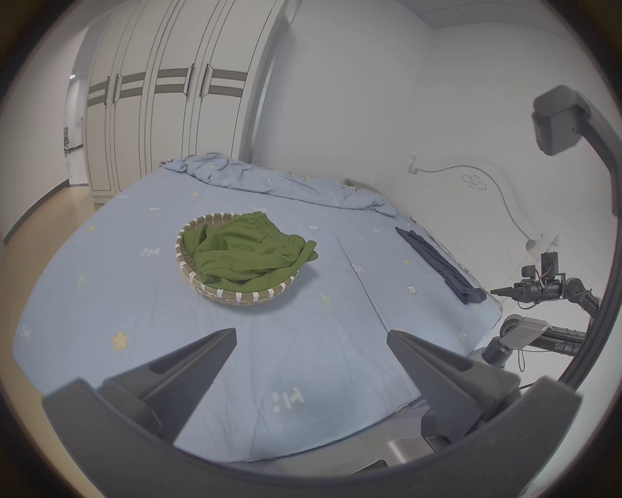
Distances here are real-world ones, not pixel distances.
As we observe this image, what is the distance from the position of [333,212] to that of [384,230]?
332 mm

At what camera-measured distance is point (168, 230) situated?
0.41 m

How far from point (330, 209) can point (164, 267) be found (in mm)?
797

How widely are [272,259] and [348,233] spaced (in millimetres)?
484

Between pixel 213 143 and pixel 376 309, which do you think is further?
pixel 213 143

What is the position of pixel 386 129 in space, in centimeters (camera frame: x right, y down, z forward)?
(90.8, -143.0, 163.4)

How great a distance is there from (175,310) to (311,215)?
0.64 m

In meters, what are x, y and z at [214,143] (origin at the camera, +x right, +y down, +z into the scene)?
(-0.715, -0.784, 1.009)

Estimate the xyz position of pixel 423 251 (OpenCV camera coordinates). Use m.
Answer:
(0.657, 0.016, 0.858)

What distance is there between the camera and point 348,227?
0.80 meters

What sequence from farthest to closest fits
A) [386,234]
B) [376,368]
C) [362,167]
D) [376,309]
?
[362,167] → [386,234] → [376,309] → [376,368]

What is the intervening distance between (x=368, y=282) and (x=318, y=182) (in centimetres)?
82.2

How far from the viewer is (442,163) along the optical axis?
3.551 feet

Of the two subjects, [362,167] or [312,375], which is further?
[362,167]

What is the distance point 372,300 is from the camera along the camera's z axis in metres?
0.45

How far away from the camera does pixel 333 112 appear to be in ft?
4.74

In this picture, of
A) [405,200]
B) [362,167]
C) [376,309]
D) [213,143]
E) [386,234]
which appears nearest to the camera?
[376,309]

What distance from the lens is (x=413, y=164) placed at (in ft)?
4.54

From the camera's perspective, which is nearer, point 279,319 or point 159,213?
point 279,319

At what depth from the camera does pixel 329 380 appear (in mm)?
250

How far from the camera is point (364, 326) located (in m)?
0.37

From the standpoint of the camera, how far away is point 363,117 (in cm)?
151.1

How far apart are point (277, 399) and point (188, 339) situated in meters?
0.18
